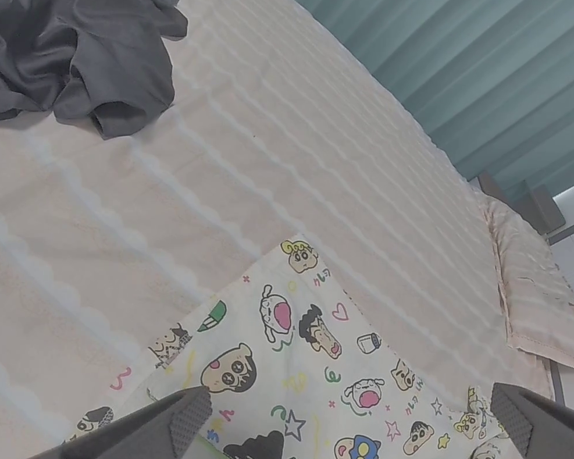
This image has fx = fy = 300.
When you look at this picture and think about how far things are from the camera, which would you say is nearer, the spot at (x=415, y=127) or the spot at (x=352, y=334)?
the spot at (x=352, y=334)
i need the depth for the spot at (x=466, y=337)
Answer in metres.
0.477m
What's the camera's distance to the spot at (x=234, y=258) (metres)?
0.306m
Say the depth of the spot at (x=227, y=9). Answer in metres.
0.598m
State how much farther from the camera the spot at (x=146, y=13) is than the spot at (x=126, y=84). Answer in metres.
0.050m
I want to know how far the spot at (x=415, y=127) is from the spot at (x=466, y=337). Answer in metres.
0.779m
